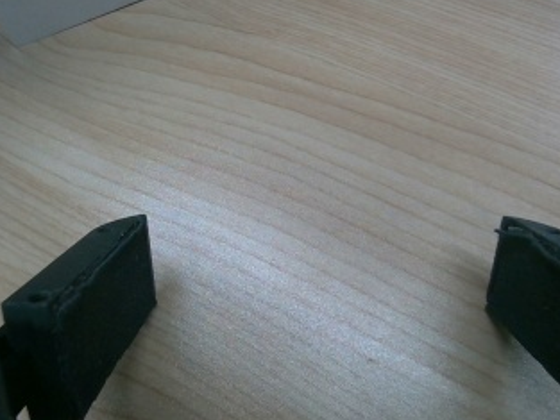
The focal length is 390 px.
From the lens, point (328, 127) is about 12.5 cm away.
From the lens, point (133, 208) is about 11.3 cm away.
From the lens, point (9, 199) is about 11.5 cm away.
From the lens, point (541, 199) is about 11.1 cm away.
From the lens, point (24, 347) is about 5.8 cm away.
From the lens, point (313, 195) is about 11.3 cm away.
